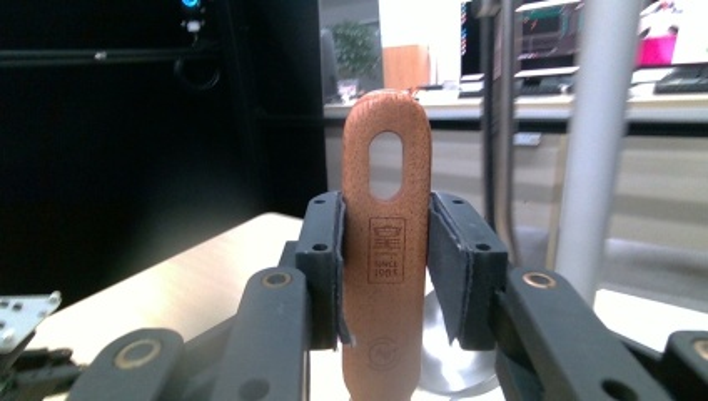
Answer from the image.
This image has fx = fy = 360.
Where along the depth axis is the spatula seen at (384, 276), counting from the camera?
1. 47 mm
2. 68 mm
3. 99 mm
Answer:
3
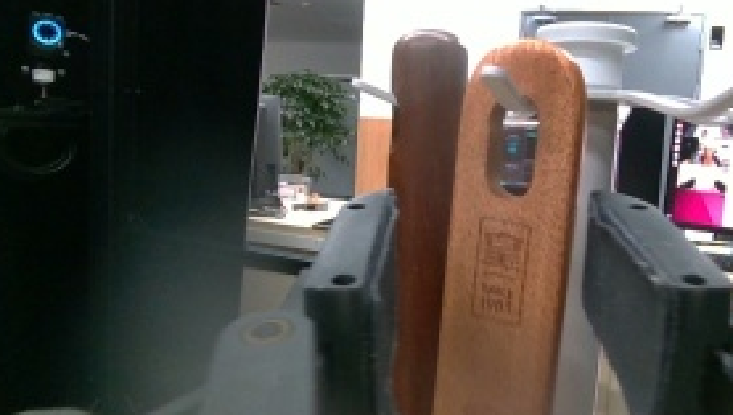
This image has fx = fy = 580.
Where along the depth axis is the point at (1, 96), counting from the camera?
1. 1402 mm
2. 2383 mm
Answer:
1
